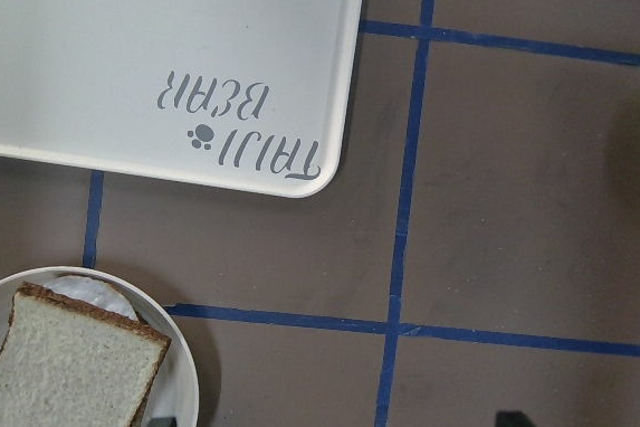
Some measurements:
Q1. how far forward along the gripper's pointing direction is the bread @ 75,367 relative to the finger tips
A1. Approx. 7.9 inches

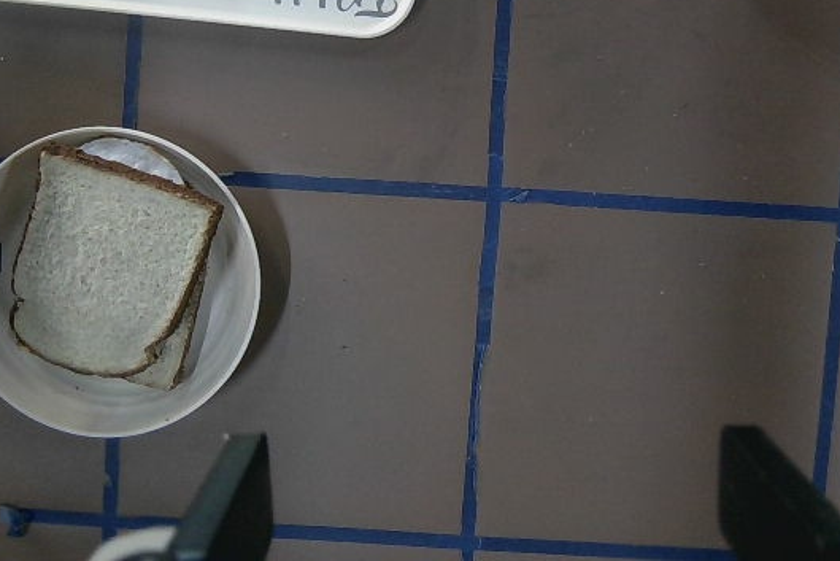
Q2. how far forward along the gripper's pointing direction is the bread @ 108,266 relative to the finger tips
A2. Approx. 11.5 inches

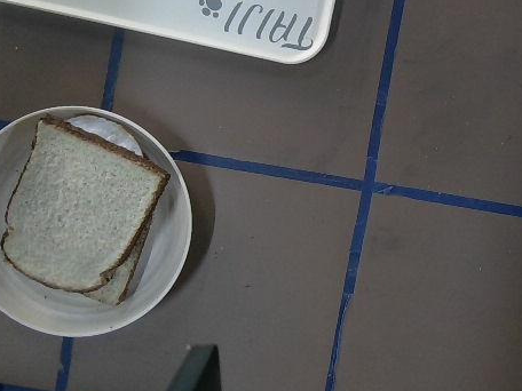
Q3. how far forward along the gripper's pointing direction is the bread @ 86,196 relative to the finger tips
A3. Approx. 11.0 inches

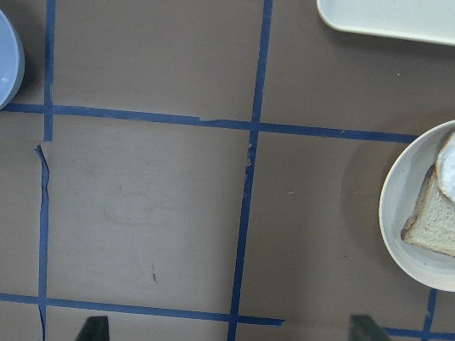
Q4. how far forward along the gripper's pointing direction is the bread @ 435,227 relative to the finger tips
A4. Approx. 11.4 inches

